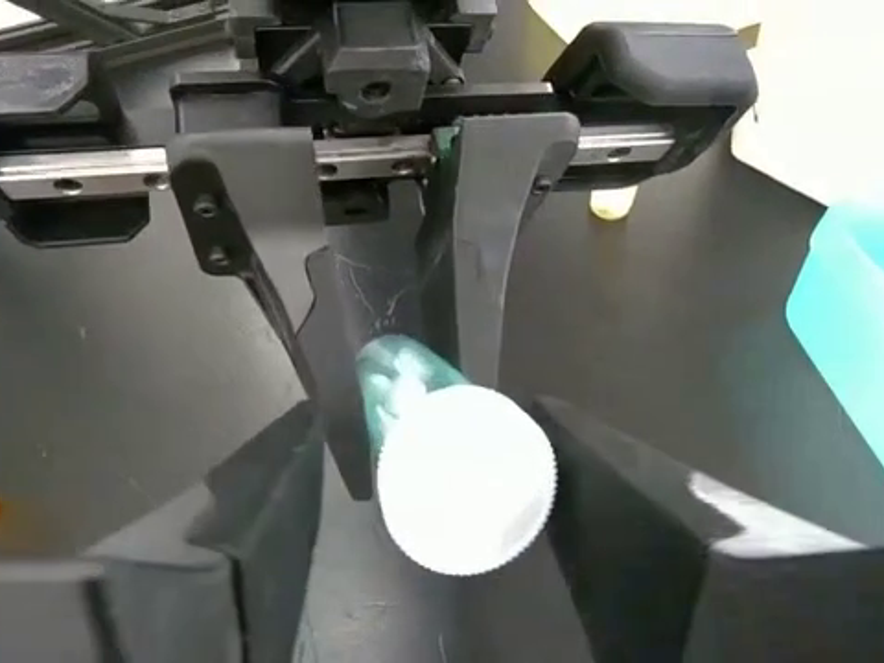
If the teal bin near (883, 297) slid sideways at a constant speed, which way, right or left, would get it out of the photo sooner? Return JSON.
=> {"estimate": "right"}
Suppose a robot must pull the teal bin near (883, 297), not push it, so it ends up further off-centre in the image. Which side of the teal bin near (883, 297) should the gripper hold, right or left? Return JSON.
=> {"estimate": "right"}
